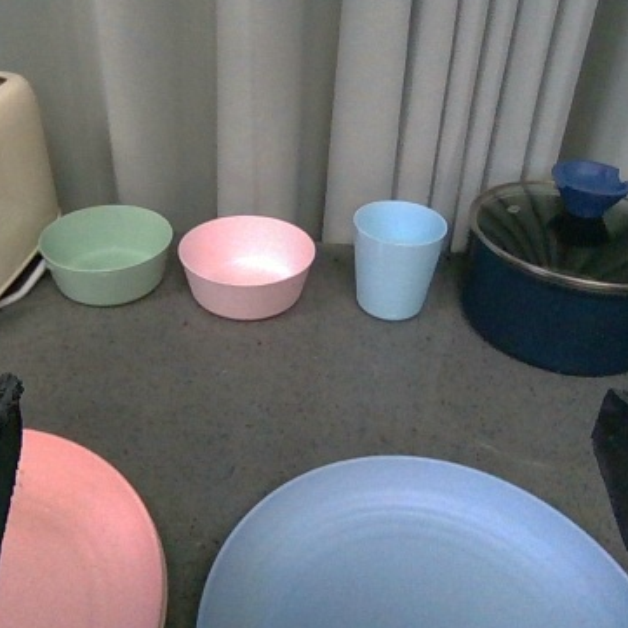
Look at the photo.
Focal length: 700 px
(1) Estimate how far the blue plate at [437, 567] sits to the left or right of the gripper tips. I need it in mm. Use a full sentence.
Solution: Taken left-right from the claw, the blue plate at [437, 567] is located 97 millimetres right.
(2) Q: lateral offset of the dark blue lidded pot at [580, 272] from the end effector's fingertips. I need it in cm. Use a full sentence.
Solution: The horizontal offset in the image from the tool tip to the dark blue lidded pot at [580, 272] is 22.5 centimetres right.
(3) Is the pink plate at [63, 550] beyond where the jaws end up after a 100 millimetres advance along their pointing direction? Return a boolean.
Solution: true
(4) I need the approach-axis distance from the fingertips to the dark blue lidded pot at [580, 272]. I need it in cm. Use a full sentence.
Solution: The gripper's remaining advance to be level with the dark blue lidded pot at [580, 272] is 33.8 centimetres.
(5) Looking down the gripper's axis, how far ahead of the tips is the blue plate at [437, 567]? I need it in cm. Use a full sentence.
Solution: In the gripper's forward direction, the gap from the tips to the blue plate at [437, 567] measures 16.6 centimetres.
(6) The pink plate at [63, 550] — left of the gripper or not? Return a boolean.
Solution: true
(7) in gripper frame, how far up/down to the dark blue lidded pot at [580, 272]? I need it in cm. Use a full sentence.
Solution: The up/down offset of the dark blue lidded pot at [580, 272] from the tool axis, in the gripper frame, is 18.4 centimetres down.
